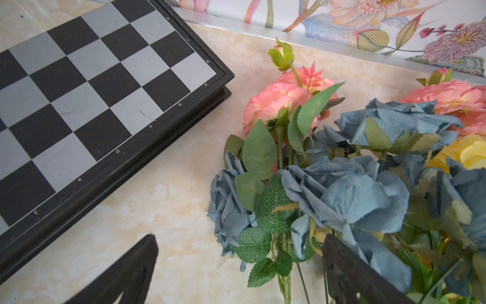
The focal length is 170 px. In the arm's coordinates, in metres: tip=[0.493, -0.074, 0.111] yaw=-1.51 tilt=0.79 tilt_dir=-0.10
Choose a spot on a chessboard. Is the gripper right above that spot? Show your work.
Chessboard: pixel (110, 83)
Spot straight below the gripper: (233, 235)
Gap right in the image ≈ -0.122 m
Gap up in the image ≈ 0.129 m
Image right, in the arm's axes = (cos(yaw), sin(yaw)) = (cos(-1.51), sin(-1.51)) = (0.061, -0.998)
Image up, in the arm's axes = (-sin(yaw), cos(yaw)) = (0.998, 0.061)
Move = gap right * image right + gap up * image up = -0.122 * (0.061, -0.998) + 0.129 * (0.998, 0.061) = (0.121, 0.130) m
Target = tip + move = (0.493, -0.074) + (0.121, 0.130) = (0.614, 0.056) m
Distance to move = sqrt(0.121^2 + 0.130^2) = 0.178 m
Lined up (within 0.02 m)? 0.178 >= 0.02, so no
